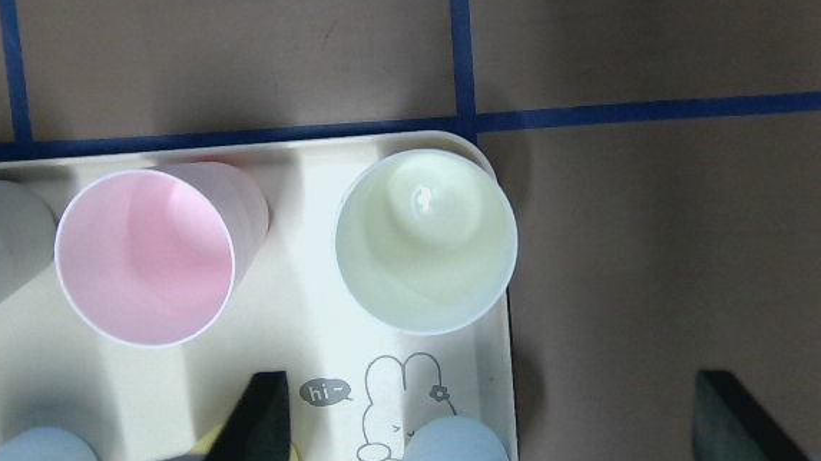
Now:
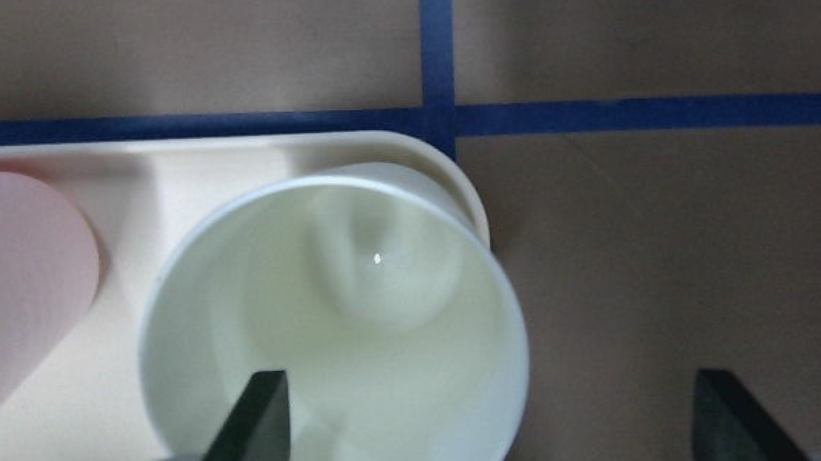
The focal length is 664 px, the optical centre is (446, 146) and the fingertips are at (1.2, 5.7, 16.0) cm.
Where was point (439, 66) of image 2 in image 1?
[465, 91]
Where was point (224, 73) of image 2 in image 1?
[339, 100]
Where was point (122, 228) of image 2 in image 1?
[280, 194]
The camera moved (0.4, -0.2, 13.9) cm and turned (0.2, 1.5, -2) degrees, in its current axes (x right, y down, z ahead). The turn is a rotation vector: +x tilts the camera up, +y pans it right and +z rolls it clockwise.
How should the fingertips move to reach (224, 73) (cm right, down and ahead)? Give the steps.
In image 1: (339, 100)
Lens distortion: small
With the camera's turn undone = (339, 100) rotated by (-0.2, -1.5, 2) degrees = (323, 98)
Parallax in x = 323 - 224 = 99 px
Pixels from centre = 323 - 446 = -123 px
Depth = (focal length · move right - pixels from centre · move ahead) / parallax = (664 · 0.4 - (-123) · 13.9) / 99 = (265.6 - (-1709.7)) / 99 = 1975.3 / 99 = 20.0 cm
Right of the camera = (x - centre x) · depth / focal length = (224 - 446) · 20.0 / 664 = -6.7 cm
Down from the camera = (y - centre y) · depth / focal length = (73 - 146) · 20.0 / 664 = -2.2 cm
Offset = (right, down, depth) - fingertips = (-6.7, -2.2, 20.0) - (1.2, 5.7, 16.0) = (-7.9, -7.9, 4.0) cm
Between the fingers? no
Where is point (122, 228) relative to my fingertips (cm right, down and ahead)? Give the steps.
In image 1: (280, 194)
Lens distortion: small
With the camera's turn undone = (280, 194) rotated by (-0.2, -1.5, 2) degrees = (260, 191)
Parallax in x = 260 - 122 = 138 px
Pixels from centre = 260 - 446 = -186 px
Depth = (focal length · move right - pixels from centre · move ahead) / parallax = (664 · 0.4 - (-186) · 13.9) / 138 = (265.6 - (-2585.4)) / 138 = 2851 / 138 = 20.7 cm
Right of the camera = (x - centre x) · depth / focal length = (122 - 446) · 20.7 / 664 = -10.1 cm
Down from the camera = (y - centre y) · depth / focal length = (228 - 146) · 20.7 / 664 = 2.6 cm
Offset = (right, down, depth) - fingertips = (-10.1, 2.6, 20.7) - (1.2, 5.7, 16.0) = (-11.3, -3.1, 4.7) cm
Between the fingers? no
